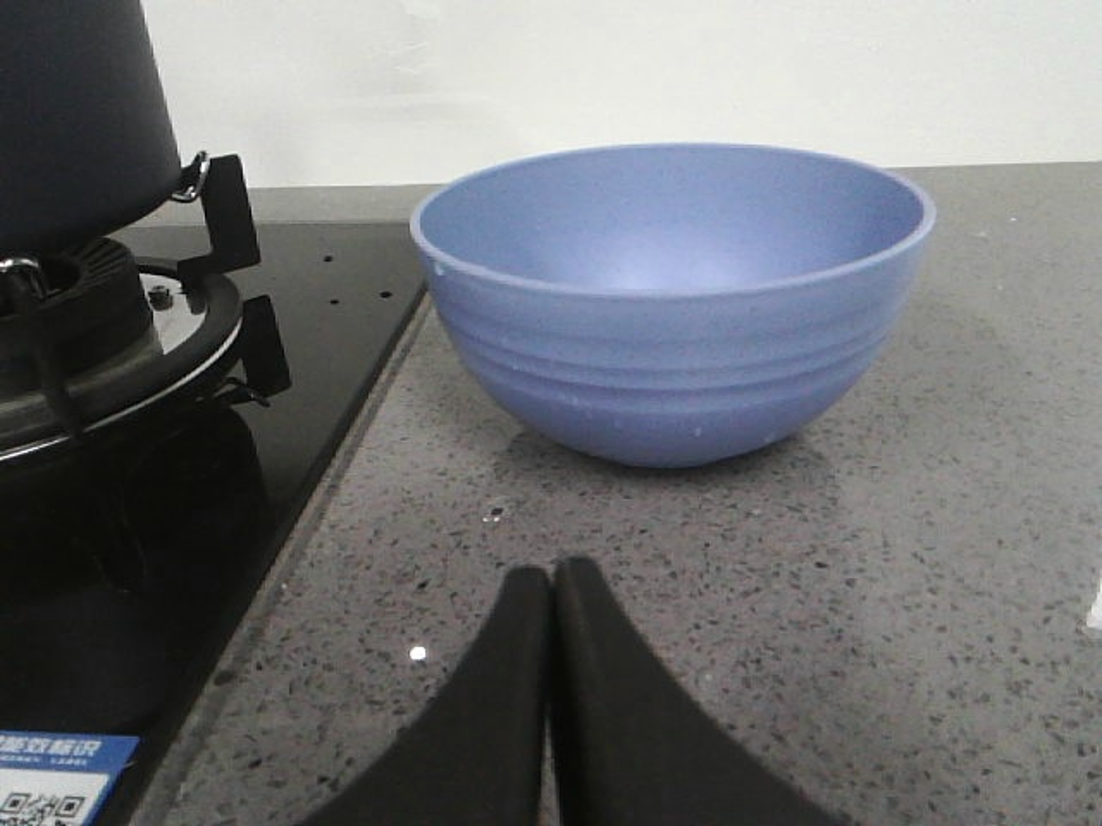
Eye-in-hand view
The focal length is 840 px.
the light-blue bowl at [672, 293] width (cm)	12.1
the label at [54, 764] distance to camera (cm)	16.6
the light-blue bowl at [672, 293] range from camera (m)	0.192
